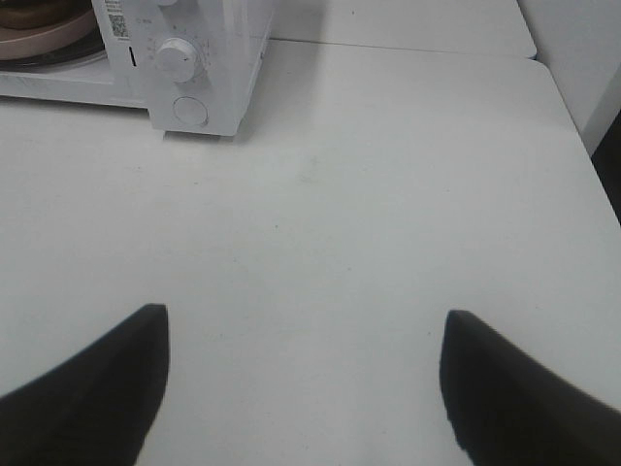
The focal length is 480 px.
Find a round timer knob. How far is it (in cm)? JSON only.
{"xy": [178, 58], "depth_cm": 44.4}
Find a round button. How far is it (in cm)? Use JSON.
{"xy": [190, 111], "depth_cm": 50.6}
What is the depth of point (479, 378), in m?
0.10
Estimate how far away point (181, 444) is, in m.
0.32
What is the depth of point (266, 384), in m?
0.35
